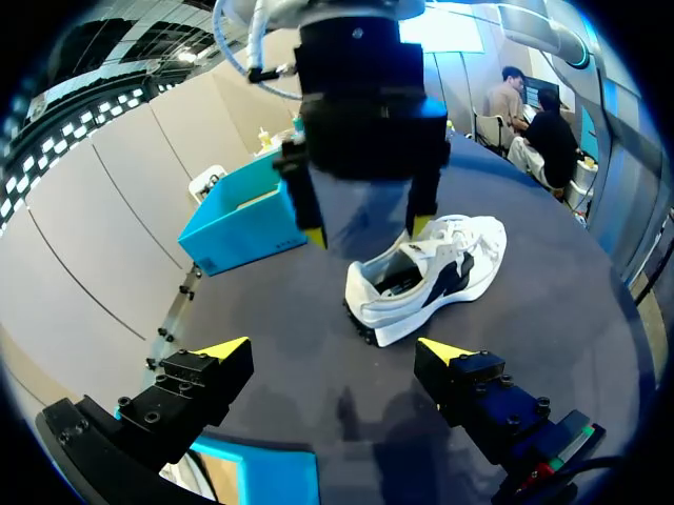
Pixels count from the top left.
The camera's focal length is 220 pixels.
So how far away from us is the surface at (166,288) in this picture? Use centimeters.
167.6
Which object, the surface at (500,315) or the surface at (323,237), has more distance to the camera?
surface at (500,315)
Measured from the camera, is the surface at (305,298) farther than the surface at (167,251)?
nope
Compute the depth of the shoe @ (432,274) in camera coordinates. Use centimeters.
24.0
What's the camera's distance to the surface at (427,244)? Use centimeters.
25.8
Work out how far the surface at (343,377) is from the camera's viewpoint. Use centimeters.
27.2
